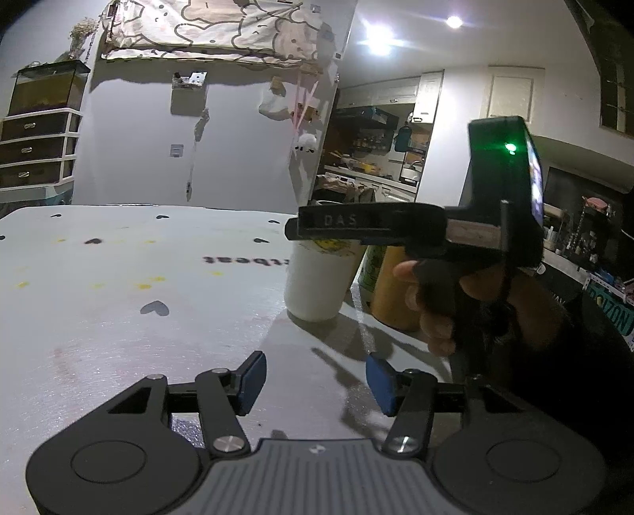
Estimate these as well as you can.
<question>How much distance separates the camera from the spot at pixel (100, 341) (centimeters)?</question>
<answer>18.5</answer>
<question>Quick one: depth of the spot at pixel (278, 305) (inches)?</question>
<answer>12.1</answer>
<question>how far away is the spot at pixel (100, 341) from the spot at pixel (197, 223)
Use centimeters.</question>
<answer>39.1</answer>
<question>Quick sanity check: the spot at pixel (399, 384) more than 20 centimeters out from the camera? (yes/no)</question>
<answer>No.</answer>
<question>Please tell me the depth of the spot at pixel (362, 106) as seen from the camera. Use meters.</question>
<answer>2.726</answer>
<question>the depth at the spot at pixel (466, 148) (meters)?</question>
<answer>1.636</answer>
